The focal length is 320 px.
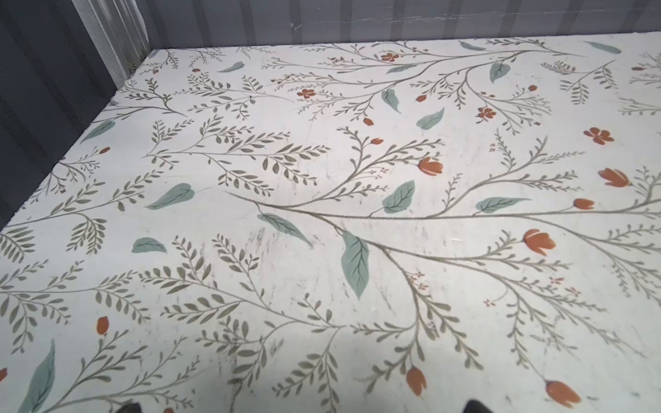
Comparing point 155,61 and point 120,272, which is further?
point 155,61

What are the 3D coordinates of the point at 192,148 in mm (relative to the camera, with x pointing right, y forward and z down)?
(-108, 244, -42)

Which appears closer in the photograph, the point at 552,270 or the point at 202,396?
the point at 202,396

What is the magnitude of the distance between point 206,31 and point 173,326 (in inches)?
14.28

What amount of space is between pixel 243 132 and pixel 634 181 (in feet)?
0.84

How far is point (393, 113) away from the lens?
0.26 meters

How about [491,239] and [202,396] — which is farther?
[491,239]

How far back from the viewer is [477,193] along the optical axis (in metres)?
0.21

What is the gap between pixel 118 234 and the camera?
0.621 feet

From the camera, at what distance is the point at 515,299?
16.1 cm

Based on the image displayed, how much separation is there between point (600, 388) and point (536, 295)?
0.134 feet

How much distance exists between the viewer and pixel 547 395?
5.22 inches

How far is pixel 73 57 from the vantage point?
13.22 inches

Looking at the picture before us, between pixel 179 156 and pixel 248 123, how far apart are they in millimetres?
61

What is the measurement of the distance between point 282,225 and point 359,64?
7.52 inches

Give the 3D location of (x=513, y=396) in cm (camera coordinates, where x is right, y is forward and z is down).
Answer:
(7.4, 13.2, 7.3)

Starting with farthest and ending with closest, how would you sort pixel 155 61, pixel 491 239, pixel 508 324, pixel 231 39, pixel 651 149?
1. pixel 231 39
2. pixel 155 61
3. pixel 651 149
4. pixel 491 239
5. pixel 508 324

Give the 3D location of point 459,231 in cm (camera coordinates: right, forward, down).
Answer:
(7.2, 18.8, 1.4)

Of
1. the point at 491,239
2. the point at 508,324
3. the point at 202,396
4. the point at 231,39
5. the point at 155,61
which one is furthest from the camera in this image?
the point at 231,39

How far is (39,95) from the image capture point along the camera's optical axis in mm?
294

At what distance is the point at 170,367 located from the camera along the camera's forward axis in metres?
0.14

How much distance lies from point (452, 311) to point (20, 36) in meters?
0.41

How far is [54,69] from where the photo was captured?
0.31m
